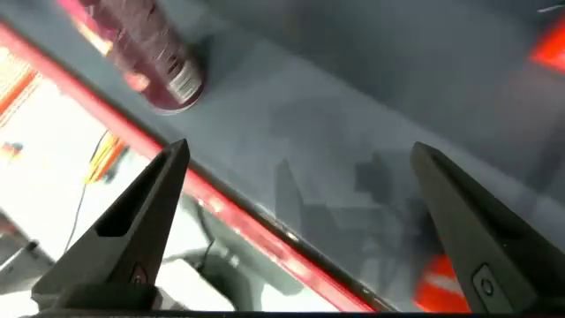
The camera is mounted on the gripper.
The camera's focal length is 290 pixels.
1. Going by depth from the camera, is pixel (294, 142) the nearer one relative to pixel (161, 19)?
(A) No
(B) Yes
(A)
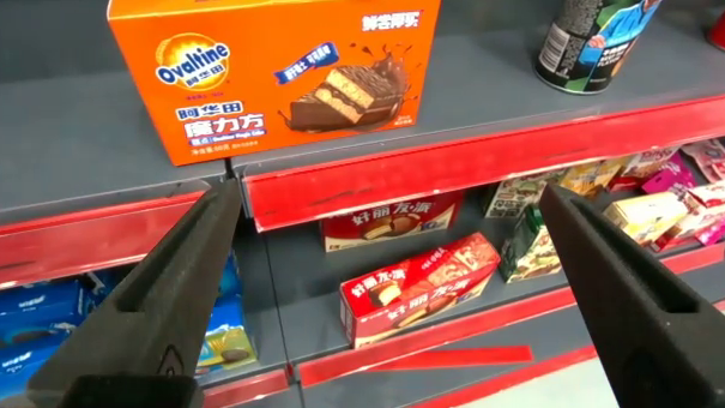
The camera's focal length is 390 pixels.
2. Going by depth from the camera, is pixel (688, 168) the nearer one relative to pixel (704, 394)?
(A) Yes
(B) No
(B)
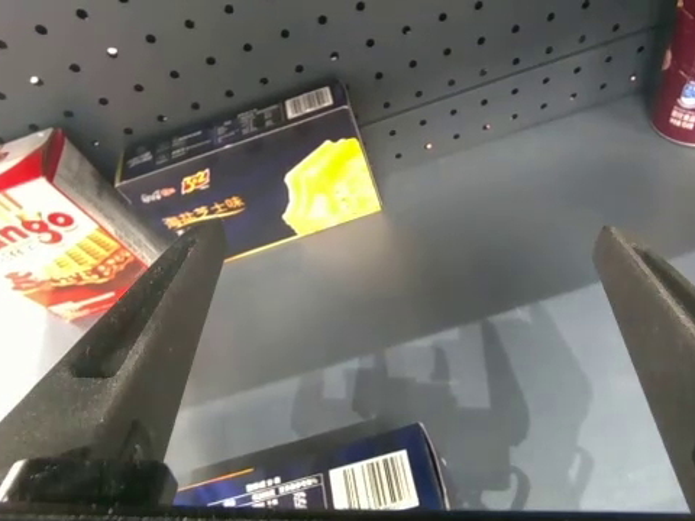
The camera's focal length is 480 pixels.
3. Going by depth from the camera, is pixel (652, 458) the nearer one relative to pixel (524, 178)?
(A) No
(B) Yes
(B)
